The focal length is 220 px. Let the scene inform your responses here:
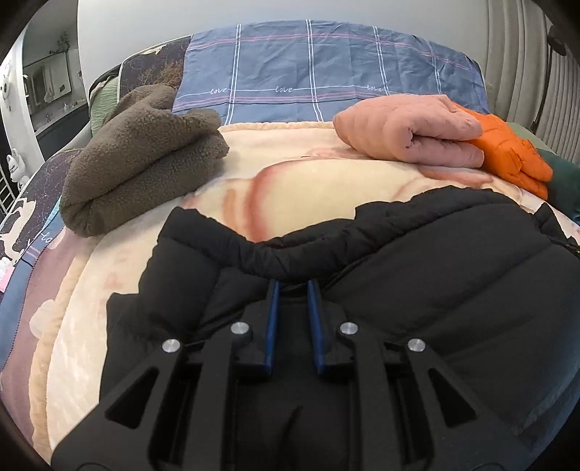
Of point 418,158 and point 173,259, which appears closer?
point 173,259

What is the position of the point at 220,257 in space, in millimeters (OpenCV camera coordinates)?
(-43, 16, 130)

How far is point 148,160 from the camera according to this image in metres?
0.214

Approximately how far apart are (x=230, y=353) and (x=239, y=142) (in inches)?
20.62

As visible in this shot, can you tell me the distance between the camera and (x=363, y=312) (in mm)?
111

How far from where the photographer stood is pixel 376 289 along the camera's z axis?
4.60 inches

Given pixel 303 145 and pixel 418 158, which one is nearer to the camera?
pixel 418 158

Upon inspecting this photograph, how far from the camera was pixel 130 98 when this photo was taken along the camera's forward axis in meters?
0.303

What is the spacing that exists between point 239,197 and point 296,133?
372mm

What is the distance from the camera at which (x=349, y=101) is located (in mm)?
715

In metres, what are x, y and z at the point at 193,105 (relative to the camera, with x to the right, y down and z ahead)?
(-0.376, -0.483, 0.696)

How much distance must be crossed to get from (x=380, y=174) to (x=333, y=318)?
21.1 centimetres

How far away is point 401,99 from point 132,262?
445 millimetres

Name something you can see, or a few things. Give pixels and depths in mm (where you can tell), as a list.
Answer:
- blue checked sheet (319, 68): 717 mm
- folded pink jacket (409, 130): 254 mm
- folded brown fleece (141, 156): 204 mm
- folded orange jacket (511, 152)
- black puffer jacket (417, 269): 113 mm

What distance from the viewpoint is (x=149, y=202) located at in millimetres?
237

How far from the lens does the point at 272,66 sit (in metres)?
0.709

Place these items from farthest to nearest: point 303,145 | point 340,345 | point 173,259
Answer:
point 303,145, point 173,259, point 340,345

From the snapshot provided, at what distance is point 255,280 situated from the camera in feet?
0.413
